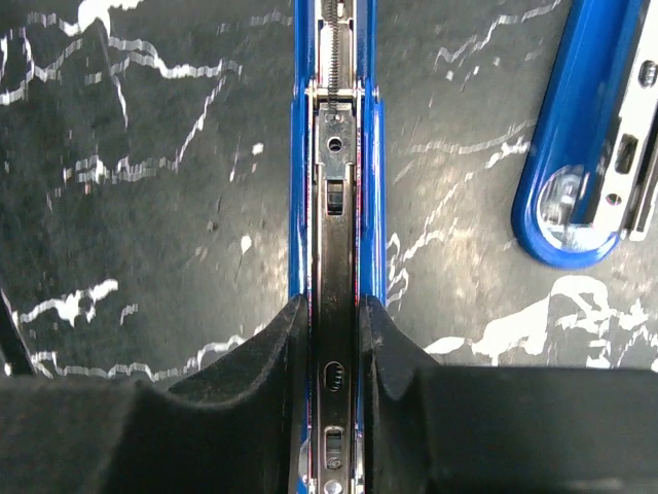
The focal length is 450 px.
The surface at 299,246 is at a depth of 5.6 inches.
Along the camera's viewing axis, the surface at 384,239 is 5.9 inches out.
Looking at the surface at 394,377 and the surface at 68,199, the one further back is the surface at 68,199.
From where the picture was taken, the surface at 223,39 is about 6.3 inches away.
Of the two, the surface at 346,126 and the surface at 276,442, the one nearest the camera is the surface at 276,442.
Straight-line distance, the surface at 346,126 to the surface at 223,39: 2.4 inches.
